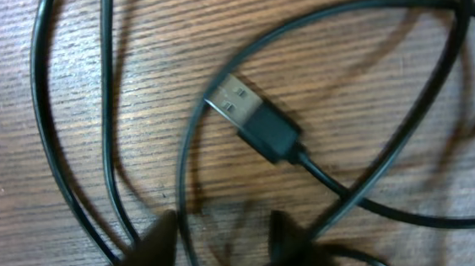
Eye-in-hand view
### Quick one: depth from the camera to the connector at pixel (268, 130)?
8.9 cm

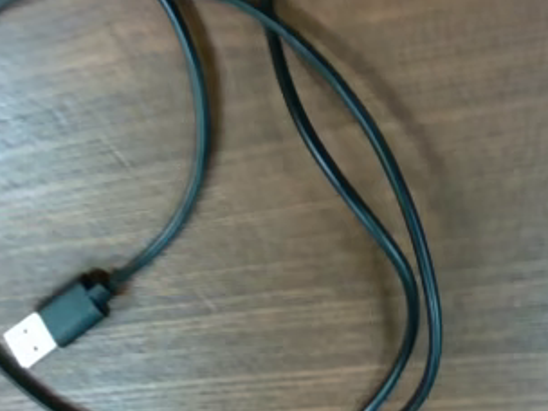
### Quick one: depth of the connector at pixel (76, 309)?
16.6 cm

